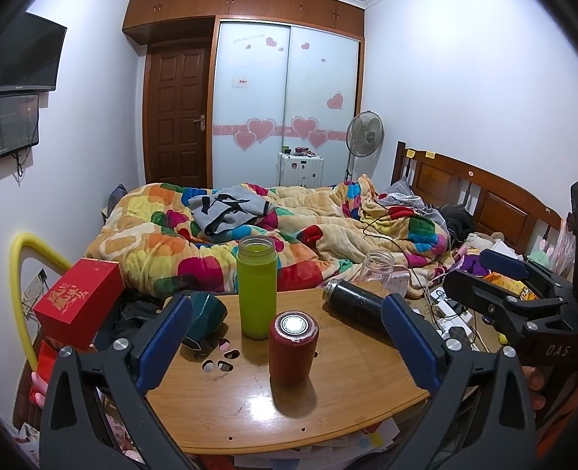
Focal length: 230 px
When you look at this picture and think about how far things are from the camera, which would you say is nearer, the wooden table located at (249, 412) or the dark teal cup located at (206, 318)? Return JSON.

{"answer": "wooden table"}

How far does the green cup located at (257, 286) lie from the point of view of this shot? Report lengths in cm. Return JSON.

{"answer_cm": 33.4}

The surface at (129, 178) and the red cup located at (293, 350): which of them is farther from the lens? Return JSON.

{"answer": "surface at (129, 178)"}

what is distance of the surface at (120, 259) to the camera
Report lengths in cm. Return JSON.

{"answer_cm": 55.0}

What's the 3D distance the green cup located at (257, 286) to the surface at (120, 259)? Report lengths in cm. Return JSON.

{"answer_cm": 50.3}

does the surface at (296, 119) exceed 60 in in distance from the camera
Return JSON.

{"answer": true}

